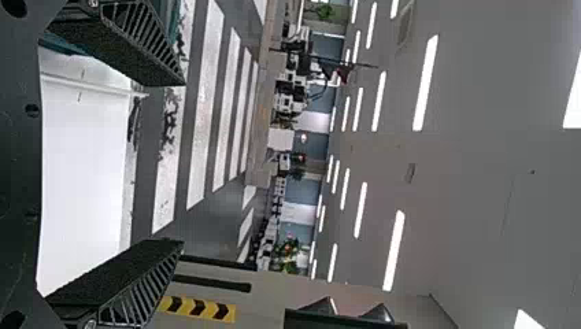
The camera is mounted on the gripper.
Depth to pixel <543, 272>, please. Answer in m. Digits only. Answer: 1.798
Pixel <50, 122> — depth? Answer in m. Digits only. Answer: 0.432
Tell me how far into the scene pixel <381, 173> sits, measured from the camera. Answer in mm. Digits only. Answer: 5477
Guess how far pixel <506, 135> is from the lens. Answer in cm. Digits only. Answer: 231.1
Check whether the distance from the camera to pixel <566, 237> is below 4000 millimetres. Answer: Yes
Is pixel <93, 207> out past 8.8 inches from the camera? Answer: Yes
